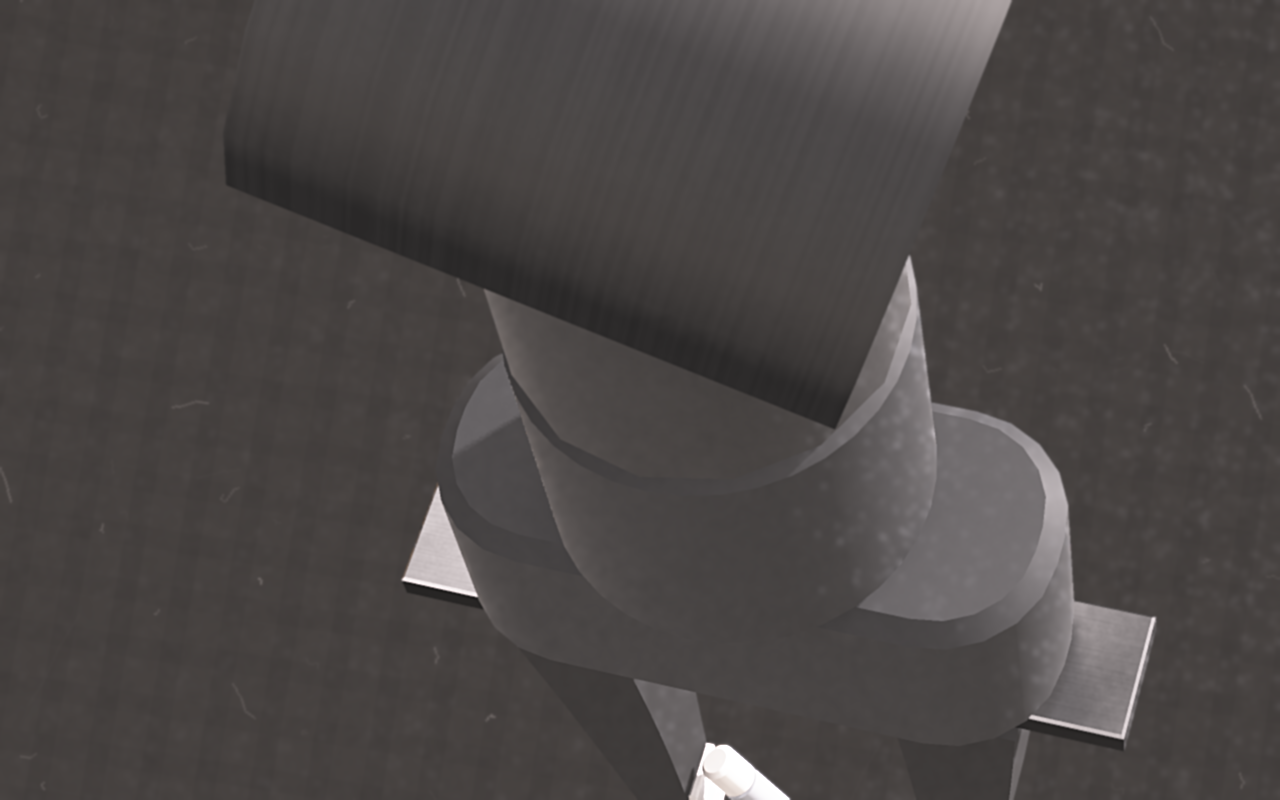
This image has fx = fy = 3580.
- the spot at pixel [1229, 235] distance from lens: 157 cm
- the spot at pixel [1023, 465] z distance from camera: 58 cm
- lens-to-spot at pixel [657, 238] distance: 45 cm
